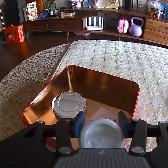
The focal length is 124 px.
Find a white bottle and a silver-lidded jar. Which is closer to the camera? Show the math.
White bottle: pixel (102, 133), depth ~ 10.1 cm
Silver-lidded jar: pixel (69, 104), depth ~ 24.9 cm
Depths: 10.1 < 24.9
Closer: white bottle
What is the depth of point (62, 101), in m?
0.254
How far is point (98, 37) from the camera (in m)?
1.808
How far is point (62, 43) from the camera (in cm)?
165.4
